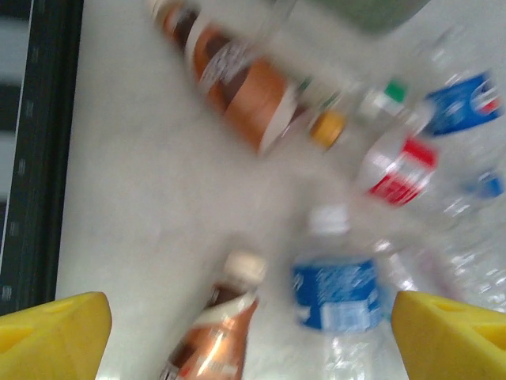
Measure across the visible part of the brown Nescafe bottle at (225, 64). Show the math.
True span ~ 4.9 cm
Edge pixels: (200, 89), (248, 43)
Span in the image = sqrt((248 - 200)**2 + (89 - 43)**2) = 66 px
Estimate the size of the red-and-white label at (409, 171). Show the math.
True span ~ 5.4 cm
Edge pixels: (387, 202), (428, 146)
Span in the image = sqrt((428 - 387)**2 + (202 - 146)**2) = 69 px
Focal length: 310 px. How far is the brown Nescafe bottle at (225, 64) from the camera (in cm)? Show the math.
Depth = focal length * true span / span in the image = 310 * 4.9 / 66 = 23.0 cm
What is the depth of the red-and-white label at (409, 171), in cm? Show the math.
Depth = focal length * true span / span in the image = 310 * 5.4 / 69 = 24.3 cm
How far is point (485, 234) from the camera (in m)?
0.316
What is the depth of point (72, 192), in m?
0.242
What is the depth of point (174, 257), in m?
0.251
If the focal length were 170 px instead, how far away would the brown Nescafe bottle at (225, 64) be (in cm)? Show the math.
Depth = focal length * true span / span in the image = 170 * 4.9 / 66 = 12.6 cm
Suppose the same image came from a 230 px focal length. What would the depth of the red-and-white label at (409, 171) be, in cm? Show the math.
Depth = focal length * true span / span in the image = 230 * 5.4 / 69 = 18.0 cm
